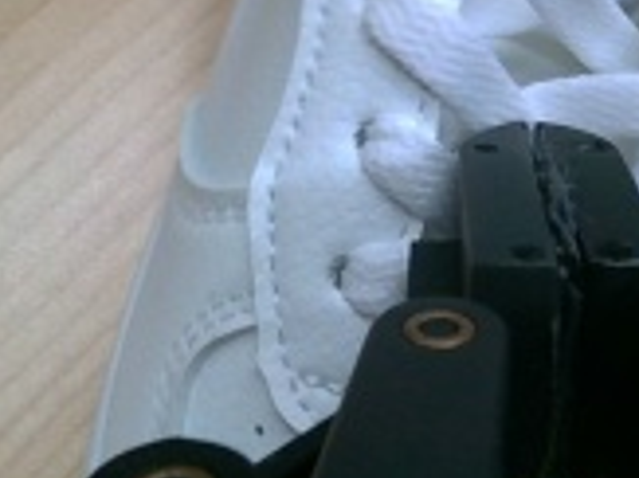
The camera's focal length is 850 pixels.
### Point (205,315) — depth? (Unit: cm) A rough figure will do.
11

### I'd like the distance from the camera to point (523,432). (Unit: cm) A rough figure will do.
8

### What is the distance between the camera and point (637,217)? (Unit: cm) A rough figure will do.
8

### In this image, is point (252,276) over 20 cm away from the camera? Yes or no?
No.

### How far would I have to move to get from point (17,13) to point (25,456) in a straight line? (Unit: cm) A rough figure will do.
8

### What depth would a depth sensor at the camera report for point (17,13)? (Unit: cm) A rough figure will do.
17

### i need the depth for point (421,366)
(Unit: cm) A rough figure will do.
7

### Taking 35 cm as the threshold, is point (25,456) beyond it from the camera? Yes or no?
No.

